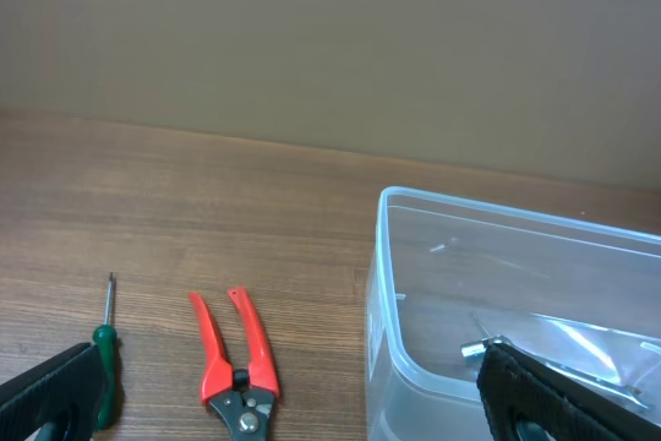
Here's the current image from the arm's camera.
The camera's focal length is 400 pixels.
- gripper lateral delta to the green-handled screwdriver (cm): left 13
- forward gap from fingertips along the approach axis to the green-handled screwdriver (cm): 14
